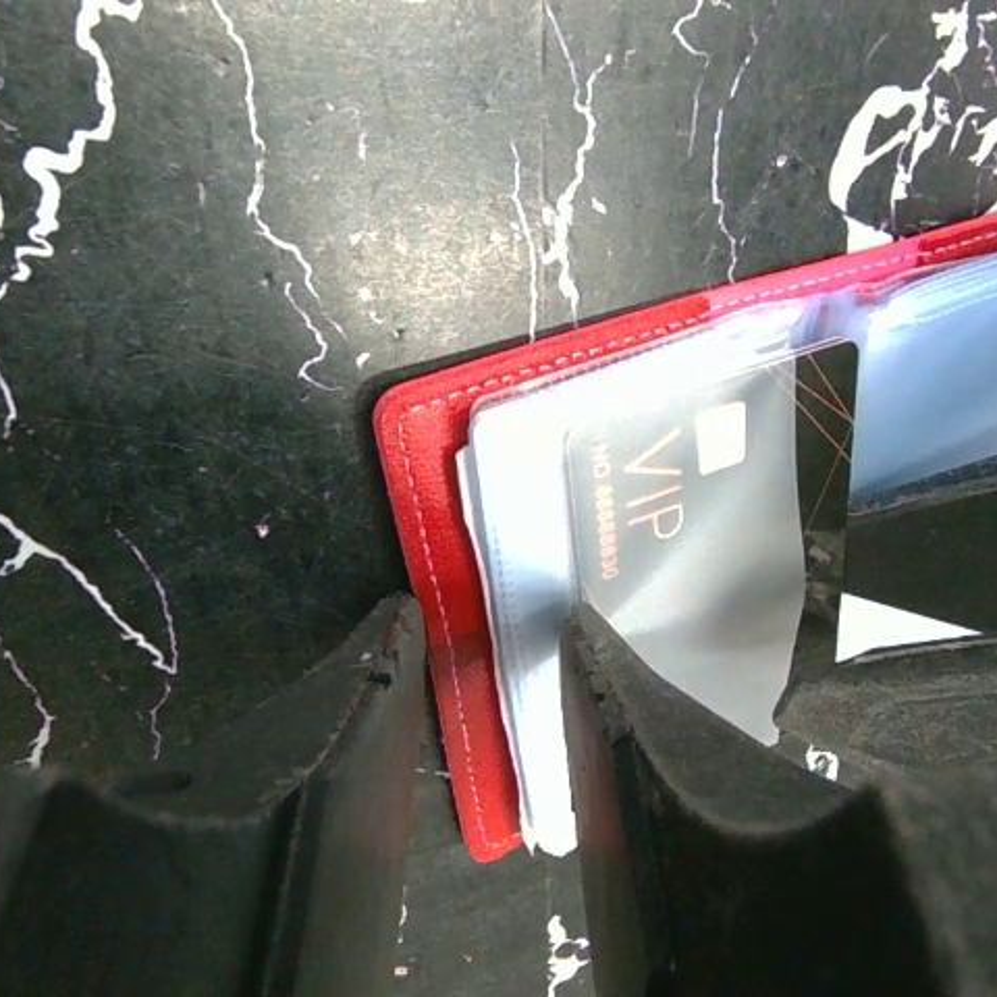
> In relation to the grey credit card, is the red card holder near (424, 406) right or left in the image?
left
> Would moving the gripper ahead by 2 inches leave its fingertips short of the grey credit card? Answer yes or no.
no
